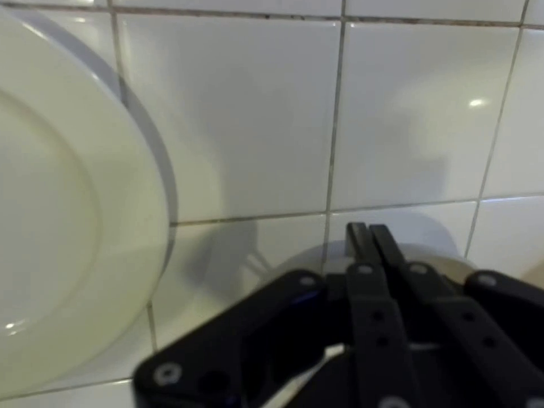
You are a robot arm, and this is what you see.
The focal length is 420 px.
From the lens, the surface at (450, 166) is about 268 mm away.
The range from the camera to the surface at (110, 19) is 194 mm.
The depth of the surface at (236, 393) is 87 mm.
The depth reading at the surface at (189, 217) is 244 mm.
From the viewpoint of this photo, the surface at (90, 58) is 199 mm away.
